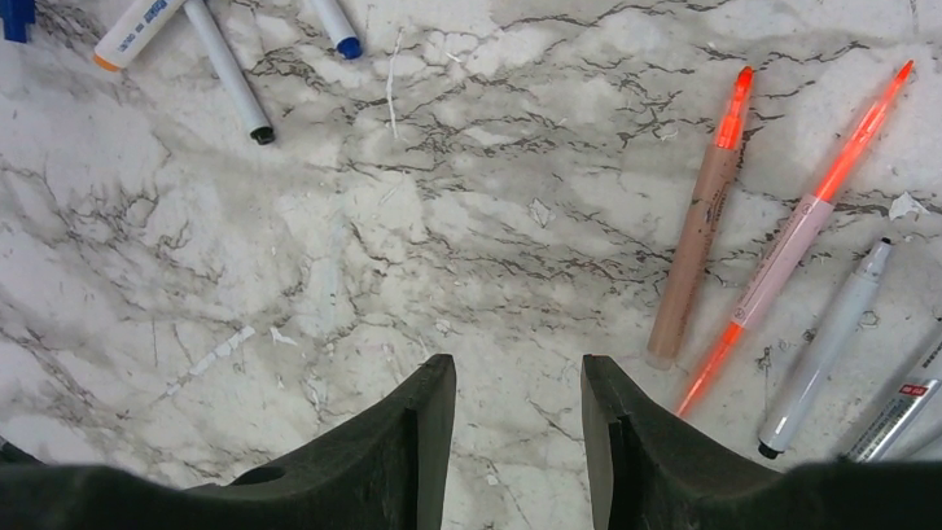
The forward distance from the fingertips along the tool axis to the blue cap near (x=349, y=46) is 14.3 cm.
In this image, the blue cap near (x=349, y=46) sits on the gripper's left.
